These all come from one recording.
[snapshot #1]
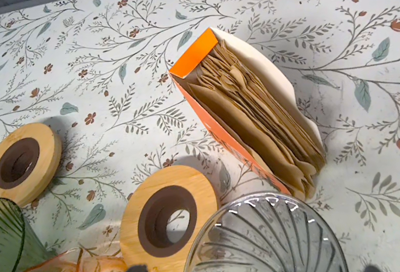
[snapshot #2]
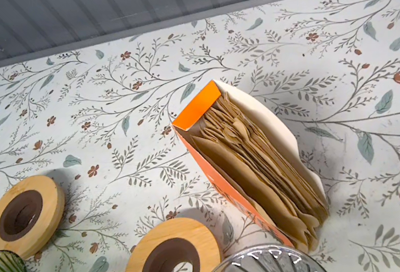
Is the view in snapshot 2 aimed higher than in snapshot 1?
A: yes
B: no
A: yes
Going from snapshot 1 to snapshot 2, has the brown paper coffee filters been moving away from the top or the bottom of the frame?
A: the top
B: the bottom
A: the top
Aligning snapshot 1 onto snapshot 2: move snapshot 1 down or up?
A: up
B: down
B: down
